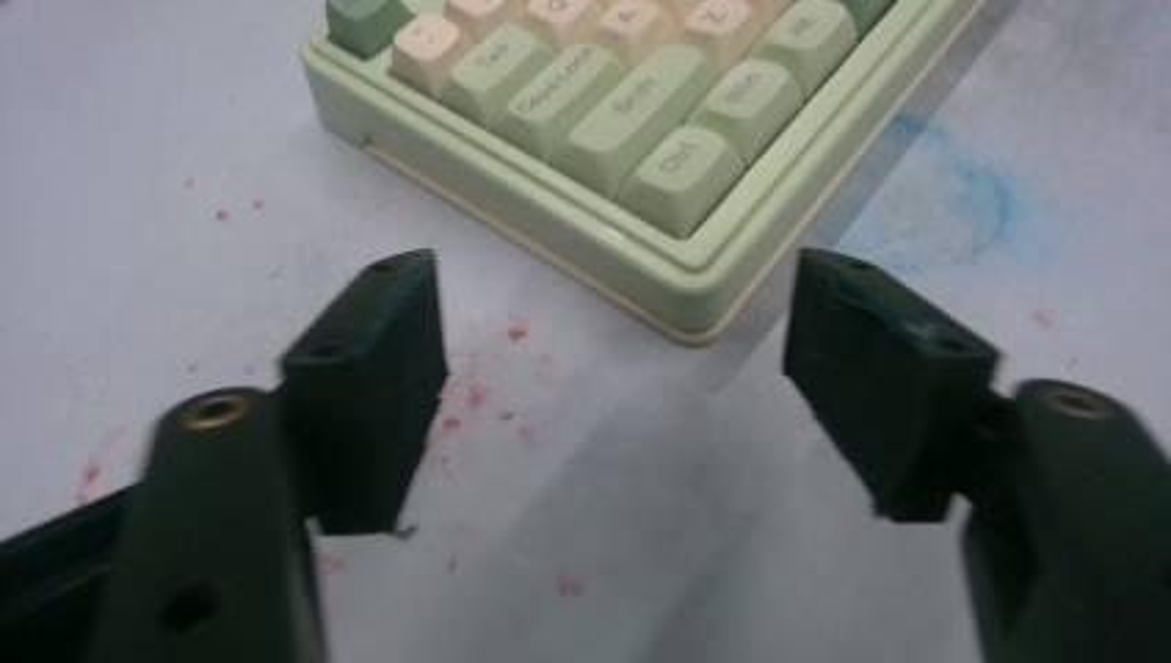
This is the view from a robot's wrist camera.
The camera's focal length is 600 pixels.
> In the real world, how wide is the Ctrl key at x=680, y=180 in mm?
22 mm
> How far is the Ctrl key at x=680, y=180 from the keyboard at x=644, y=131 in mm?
17 mm
